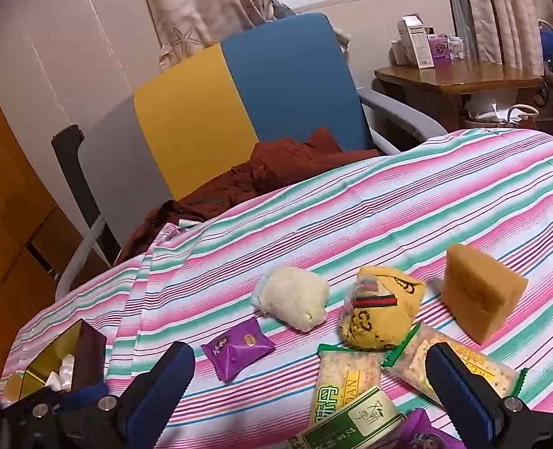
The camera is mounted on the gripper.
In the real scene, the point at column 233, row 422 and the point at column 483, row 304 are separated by 23 centimetres, point to point.
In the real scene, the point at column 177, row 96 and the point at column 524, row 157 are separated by 97 centimetres, point to point.
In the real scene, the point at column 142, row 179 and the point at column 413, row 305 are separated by 106 centimetres, point to point.
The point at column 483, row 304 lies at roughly 16 centimetres from the camera.
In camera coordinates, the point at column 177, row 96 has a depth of 85 centimetres.
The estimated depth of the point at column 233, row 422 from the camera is 20 centimetres.
